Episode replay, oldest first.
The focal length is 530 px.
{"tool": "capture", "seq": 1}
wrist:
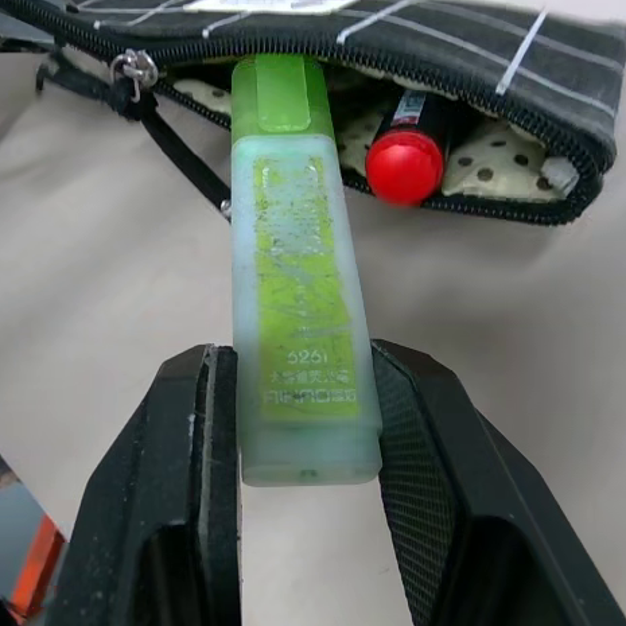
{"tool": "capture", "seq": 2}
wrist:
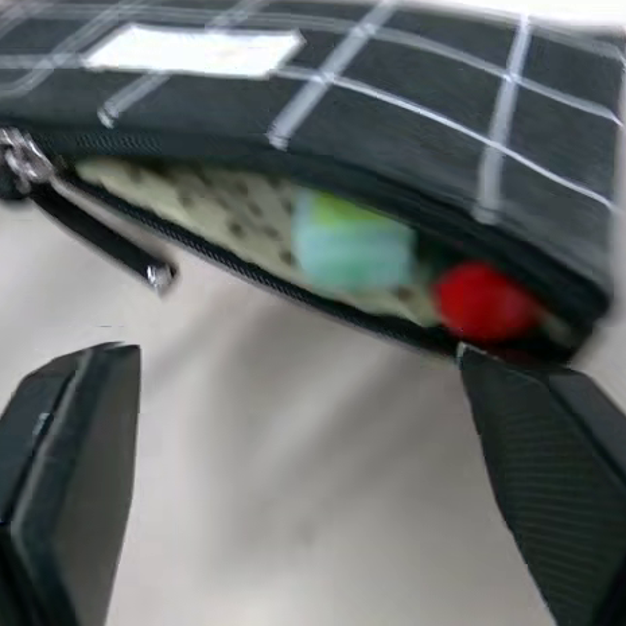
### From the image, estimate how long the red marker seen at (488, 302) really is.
Approx. 1.8 centimeters.

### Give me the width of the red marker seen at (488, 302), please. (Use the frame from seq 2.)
Approx. 1.3 centimeters.

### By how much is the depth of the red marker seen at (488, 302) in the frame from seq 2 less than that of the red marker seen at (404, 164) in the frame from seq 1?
3.5 centimeters.

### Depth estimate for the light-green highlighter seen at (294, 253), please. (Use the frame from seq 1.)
Approx. 10.2 centimeters.

